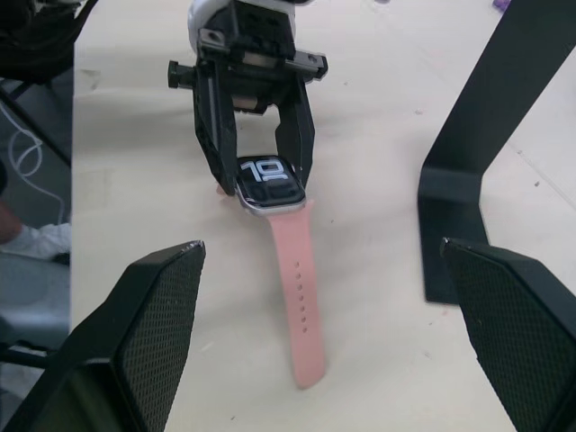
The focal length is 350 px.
The camera is separated from the point at [478, 201] by 11.7 in.
Along the camera's viewing axis, the point at [467, 293] is 3.5 in out.
The nearer to the camera, of the point at [265, 64] and the point at [422, 287], is the point at [265, 64].
The point at [401, 234] sits deeper in the scene than the point at [560, 51], by 2.8 in.
The photo places the point at [357, 233] at a depth of 11.0 in.
Going straight from the point at [467, 293] to the point at [357, 233] covers 7.5 in.
